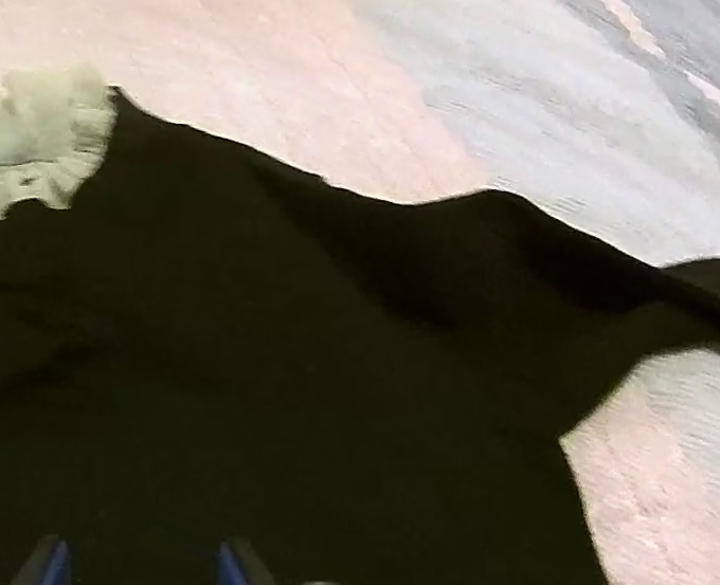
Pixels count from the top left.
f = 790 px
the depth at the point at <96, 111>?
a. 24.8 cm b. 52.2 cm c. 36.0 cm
c
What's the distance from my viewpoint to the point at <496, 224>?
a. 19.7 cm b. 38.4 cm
b
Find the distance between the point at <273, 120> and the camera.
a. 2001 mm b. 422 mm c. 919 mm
b
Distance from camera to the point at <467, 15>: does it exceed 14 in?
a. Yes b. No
a
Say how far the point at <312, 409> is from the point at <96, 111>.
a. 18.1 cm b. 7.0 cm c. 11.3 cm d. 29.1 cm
a
